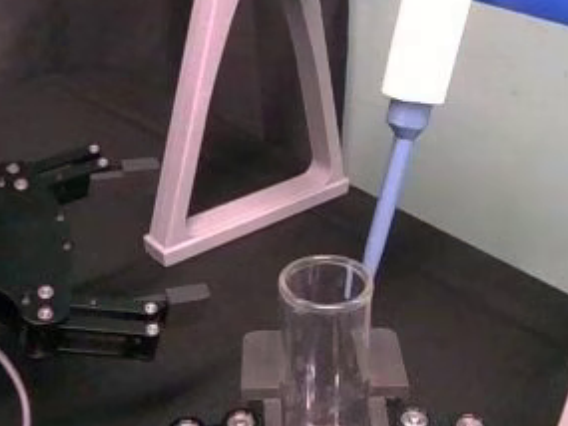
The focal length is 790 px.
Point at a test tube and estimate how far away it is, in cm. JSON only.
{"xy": [325, 289], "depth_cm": 15.1}
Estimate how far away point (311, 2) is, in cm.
50.7
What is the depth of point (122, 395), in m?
0.402
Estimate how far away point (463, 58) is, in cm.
84.1
